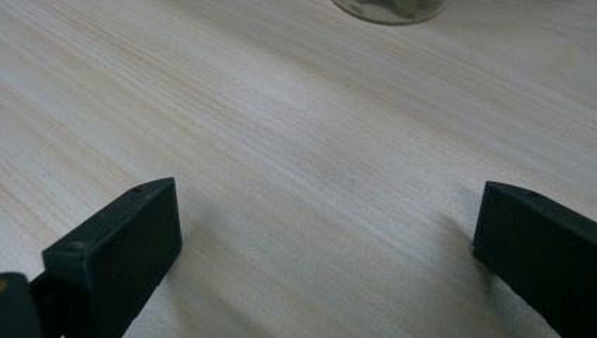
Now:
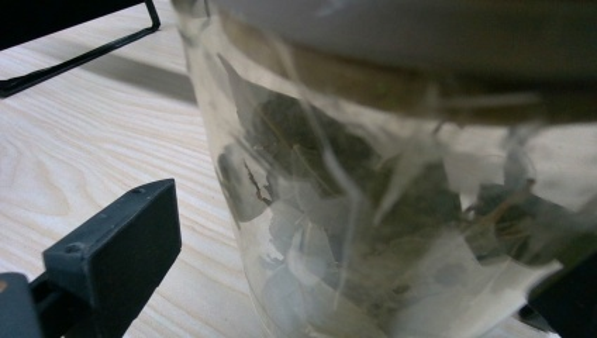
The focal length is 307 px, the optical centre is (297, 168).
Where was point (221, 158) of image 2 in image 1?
out of view
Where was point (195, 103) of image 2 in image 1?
out of view
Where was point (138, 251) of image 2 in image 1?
on the gripper
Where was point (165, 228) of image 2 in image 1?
on the gripper
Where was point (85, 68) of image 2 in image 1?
out of view
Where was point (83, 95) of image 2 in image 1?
out of view
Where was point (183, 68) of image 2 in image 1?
out of view
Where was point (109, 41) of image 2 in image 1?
out of view
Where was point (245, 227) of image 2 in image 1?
out of view
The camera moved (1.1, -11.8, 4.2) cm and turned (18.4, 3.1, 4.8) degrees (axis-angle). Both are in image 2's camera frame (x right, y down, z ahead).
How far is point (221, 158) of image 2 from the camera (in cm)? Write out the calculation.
Match in image 1: out of view, so can't triangulate
Depth ≈ 22.6 cm
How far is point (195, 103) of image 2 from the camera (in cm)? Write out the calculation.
Match in image 1: out of view, so can't triangulate
Depth ≈ 27.5 cm
